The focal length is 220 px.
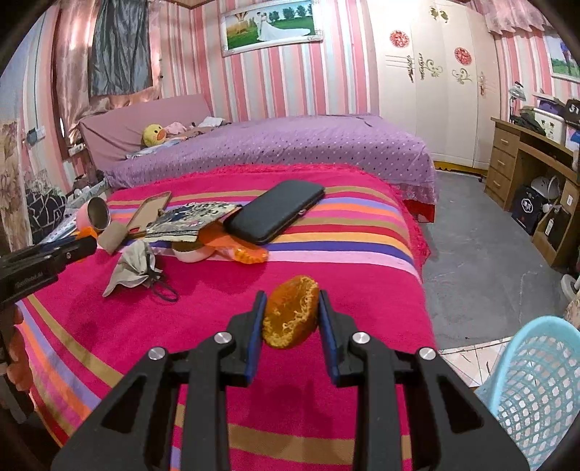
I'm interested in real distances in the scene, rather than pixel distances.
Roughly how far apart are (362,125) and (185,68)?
260.6 centimetres

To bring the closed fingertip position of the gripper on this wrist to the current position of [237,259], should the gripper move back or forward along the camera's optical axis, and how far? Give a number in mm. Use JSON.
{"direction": "forward", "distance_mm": 78}

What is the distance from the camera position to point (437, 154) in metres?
1.932

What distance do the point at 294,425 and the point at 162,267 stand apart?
0.750 feet

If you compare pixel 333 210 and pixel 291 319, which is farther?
pixel 333 210

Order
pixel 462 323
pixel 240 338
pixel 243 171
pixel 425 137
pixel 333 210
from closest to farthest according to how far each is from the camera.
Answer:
pixel 240 338, pixel 333 210, pixel 243 171, pixel 462 323, pixel 425 137

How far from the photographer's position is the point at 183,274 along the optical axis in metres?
0.232

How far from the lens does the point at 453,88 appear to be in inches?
57.25

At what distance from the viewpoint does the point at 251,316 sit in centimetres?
9.2

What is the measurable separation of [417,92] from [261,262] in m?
2.421

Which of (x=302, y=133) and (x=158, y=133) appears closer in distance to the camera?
(x=302, y=133)

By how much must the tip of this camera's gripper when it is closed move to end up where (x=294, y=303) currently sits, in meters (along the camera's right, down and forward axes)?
(0.001, -0.006, -0.026)

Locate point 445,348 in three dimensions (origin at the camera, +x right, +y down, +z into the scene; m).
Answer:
(0.530, 0.378, 0.556)

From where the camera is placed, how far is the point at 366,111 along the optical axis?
2377mm

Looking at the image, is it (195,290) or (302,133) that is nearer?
(195,290)

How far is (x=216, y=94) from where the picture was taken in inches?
100.52

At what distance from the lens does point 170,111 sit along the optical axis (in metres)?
1.979

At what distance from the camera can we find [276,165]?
46.3cm

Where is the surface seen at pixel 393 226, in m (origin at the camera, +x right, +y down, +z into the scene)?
(0.136, -0.015, 0.276)

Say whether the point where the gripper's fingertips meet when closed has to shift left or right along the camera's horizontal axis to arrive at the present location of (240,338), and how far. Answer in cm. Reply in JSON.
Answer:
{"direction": "left", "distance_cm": 2.0}

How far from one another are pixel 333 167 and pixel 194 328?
0.393 meters

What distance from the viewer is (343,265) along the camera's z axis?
8.62 inches

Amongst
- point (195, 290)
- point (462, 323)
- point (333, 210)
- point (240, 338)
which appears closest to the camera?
point (240, 338)

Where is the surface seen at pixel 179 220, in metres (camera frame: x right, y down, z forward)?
(-0.136, -0.021, 0.251)

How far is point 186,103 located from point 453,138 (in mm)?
3185

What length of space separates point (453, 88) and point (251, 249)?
264.2 centimetres

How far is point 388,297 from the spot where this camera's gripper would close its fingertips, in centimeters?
10.3
